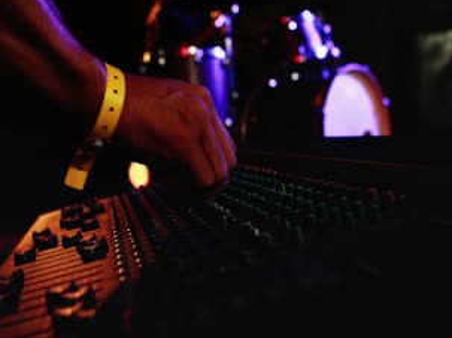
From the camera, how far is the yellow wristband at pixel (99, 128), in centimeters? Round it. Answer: 56 centimeters
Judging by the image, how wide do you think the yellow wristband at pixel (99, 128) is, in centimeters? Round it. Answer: 2 centimeters
